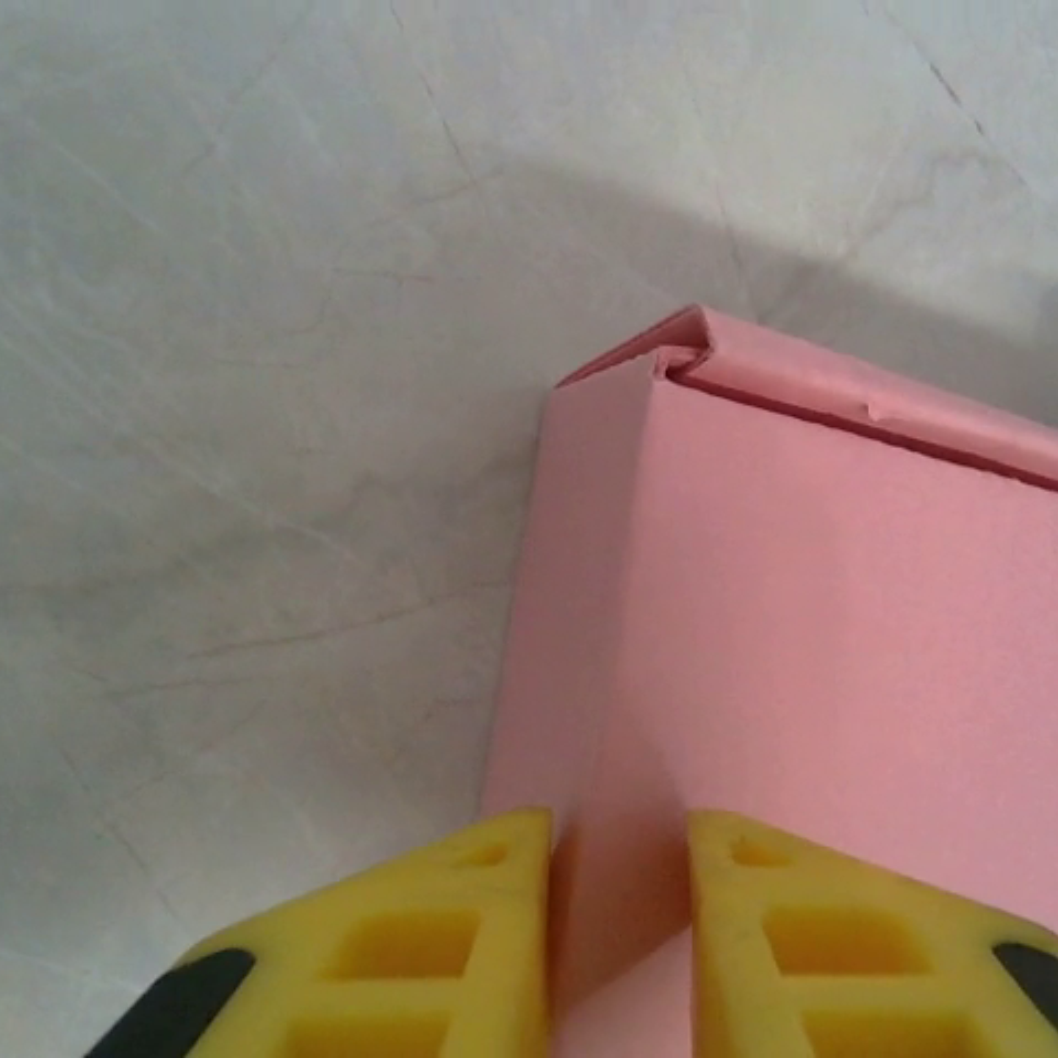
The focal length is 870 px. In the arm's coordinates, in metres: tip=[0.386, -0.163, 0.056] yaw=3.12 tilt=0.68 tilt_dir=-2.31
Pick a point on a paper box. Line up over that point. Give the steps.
Paper box: pixel (845, 605)
Where the gripper would land: (616, 859)
Gap right in the image: about 0.030 m
Gap up in the image: about 0.027 m
Image right, in the arm's axes = (cos(yaw), sin(yaw)) = (cos(3.12), sin(3.12)) = (-1.000, 0.022)
Image up, in the arm's axes = (-sin(yaw), cos(yaw)) = (-0.022, -1.000)
Move = gap right * image right + gap up * image up = 0.030 * (-1.000, 0.022) + 0.027 * (-0.022, -1.000) = (-0.031, -0.026) m
Goal = tip + move = (0.386, -0.163) + (-0.031, -0.026) = (0.355, -0.189) m
Distance to move = sqrt((-0.031)^2 + (-0.026)^2) = 0.040 m
Lined up before the move (within 0.02 m)? 0.040 >= 0.02, so no
